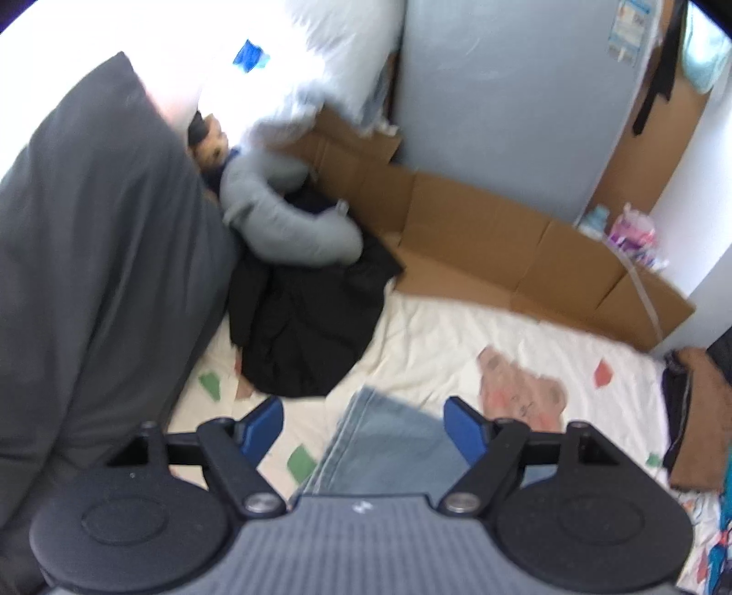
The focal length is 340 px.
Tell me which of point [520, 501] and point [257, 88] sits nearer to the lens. Point [520, 501].
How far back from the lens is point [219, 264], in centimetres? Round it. Approx. 49cm.
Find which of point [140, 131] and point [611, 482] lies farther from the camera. Point [140, 131].
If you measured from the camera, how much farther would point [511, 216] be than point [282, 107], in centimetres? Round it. Approx. 13cm.
